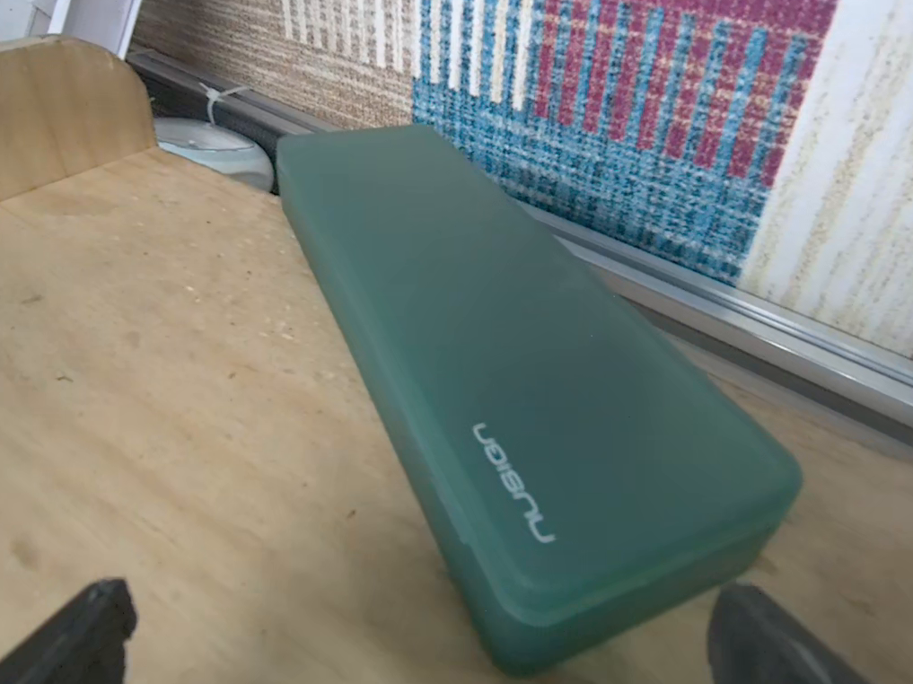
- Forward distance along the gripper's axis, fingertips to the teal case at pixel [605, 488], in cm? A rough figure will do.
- 3 cm
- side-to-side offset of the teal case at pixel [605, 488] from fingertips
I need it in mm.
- right: 35 mm
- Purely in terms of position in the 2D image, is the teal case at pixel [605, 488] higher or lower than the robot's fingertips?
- higher
